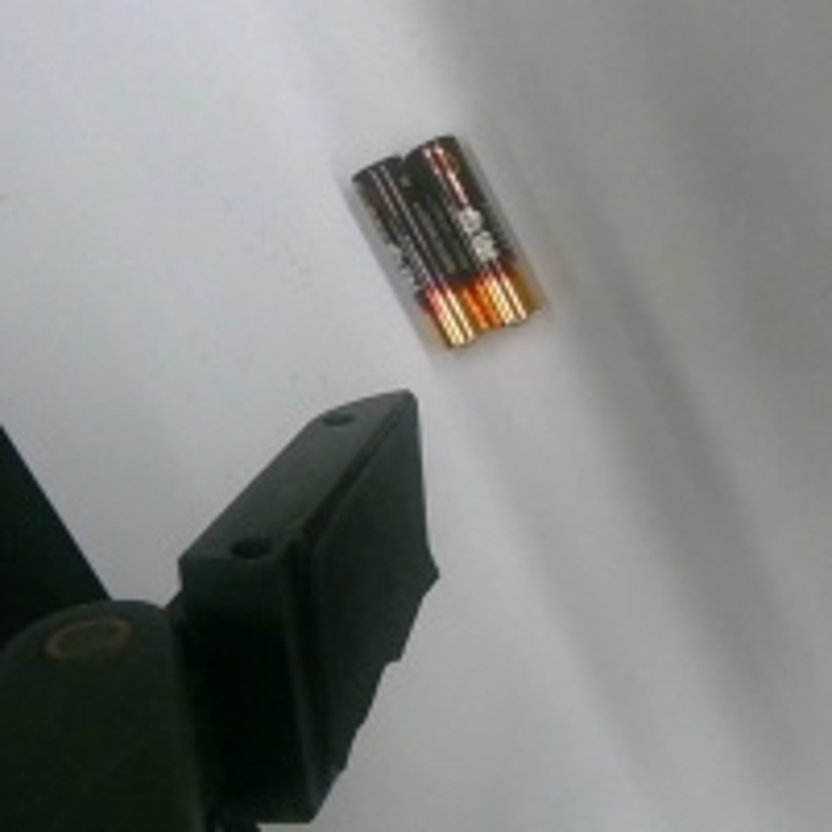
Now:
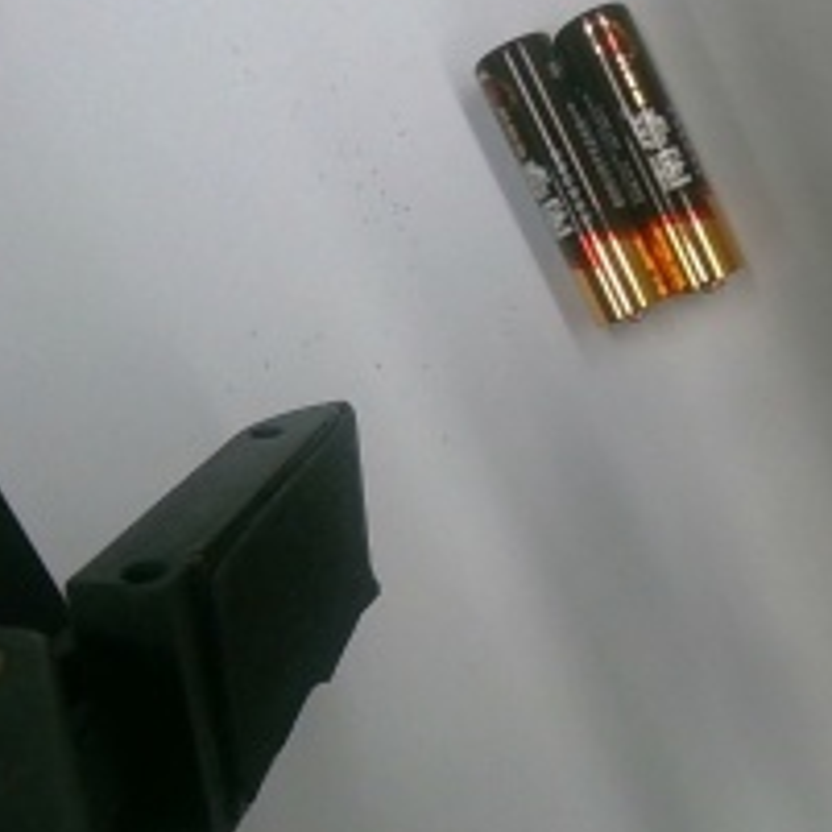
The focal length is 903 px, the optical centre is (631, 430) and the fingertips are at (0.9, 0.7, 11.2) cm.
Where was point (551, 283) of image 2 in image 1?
[411, 320]
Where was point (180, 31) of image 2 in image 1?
[146, 152]
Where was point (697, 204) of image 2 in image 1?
[505, 268]
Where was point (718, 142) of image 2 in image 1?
[525, 221]
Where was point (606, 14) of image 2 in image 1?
[440, 144]
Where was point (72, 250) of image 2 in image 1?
[75, 300]
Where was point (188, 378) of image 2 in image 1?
[160, 390]
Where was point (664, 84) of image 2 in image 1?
[481, 188]
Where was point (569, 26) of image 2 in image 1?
[414, 152]
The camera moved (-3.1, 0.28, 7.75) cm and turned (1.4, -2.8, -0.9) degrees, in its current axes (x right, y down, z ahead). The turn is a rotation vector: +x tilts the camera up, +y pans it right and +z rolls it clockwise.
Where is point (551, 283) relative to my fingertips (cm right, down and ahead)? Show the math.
In image 1: (411, 320)
Lens distortion: small
With the camera's turn undone = (411, 320) rotated by (-1.4, 2.8, 0.9) degrees = (459, 340)
Shift in x = 459 - 551 = -92 px
Pixels from centre = 459 - 631 = -172 px
Depth = (focal length · move right - pixels from centre · move ahead) / shift = (903 · (-3.1) - (-172) · 7.75) / (-92) = (-2799.3 - (-1333)) / (-92) = -1466.3 / (-92) = 15.9 cm
Right of the camera = (x - centre x) · depth / focal length = (551 - 631) · 15.9 / 903 = -1.4 cm
Down from the camera = (y - centre y) · depth / focal length = (283 - 430) · 15.9 / 903 = -2.6 cm
Offset = (right, down, depth) - fingertips = (-1.4, -2.6, 15.9) - (0.9, 0.7, 11.2) = (-2.3, -3.3, 4.7) cm
If I closed now, would that point be between the fingertips? no
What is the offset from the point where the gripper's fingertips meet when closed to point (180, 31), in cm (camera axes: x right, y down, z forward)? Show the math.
In image 1: (146, 152)
Lens distortion: small
With the camera's turn undone = (146, 152) rotated by (-1.4, 2.8, 0.9) degrees = (209, 175)
Shift in y = 175 - 31 = 144 px
Pixels from centre = 175 - 430 = -255 px
Depth = (focal length · move down - pixels from centre · move ahead) / shift = (903 · 0.28 - (-255) · 7.75) / 144 = (252.84 - (-1976.25)) / 144 = 2229.09 / 144 = 15.5 cm
Right of the camera = (x - centre x) · depth / focal length = (180 - 631) · 15.5 / 903 = -7.7 cm
Down from the camera = (y - centre y) · depth / focal length = (31 - 430) · 15.5 / 903 = -6.8 cm
Offset = (right, down, depth) - fingertips = (-7.7, -6.8, 15.5) - (0.9, 0.7, 11.2) = (-8.6, -7.5, 4.3) cm
If I closed now, would that point be between the fingertips? no
